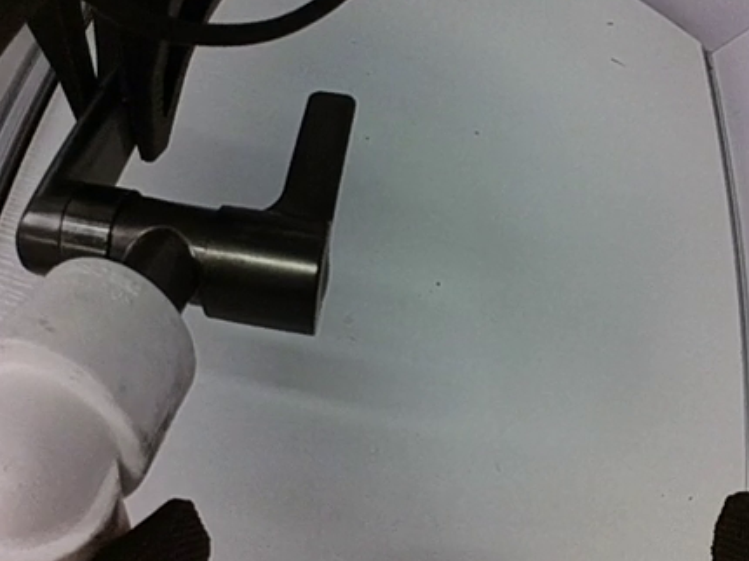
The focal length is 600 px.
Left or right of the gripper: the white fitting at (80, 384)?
Left.

